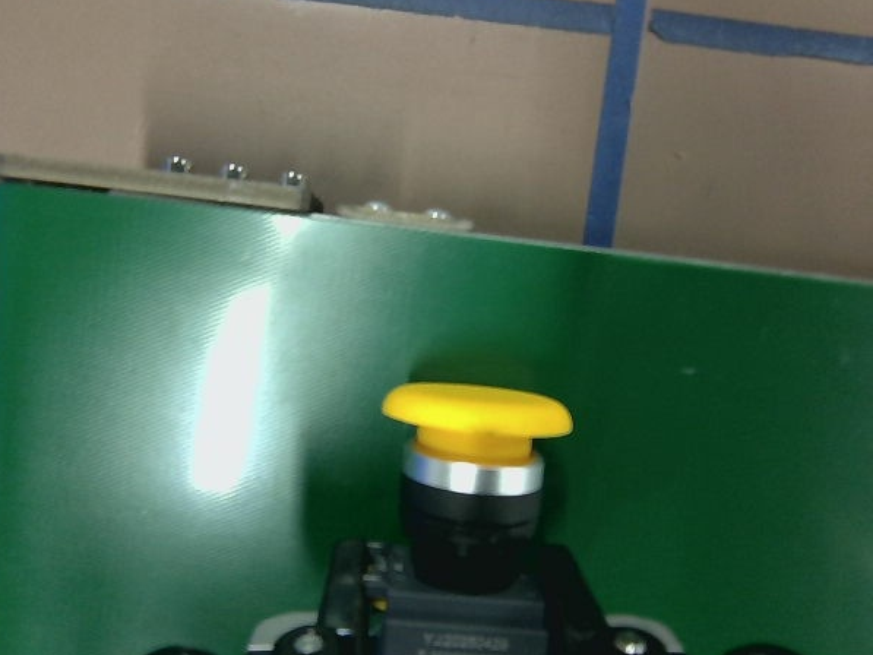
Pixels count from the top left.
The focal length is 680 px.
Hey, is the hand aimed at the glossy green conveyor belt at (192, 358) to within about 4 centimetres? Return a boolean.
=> False
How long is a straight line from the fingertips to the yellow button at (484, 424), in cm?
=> 4.7 centimetres
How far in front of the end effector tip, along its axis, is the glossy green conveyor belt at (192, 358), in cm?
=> 1.2 centimetres
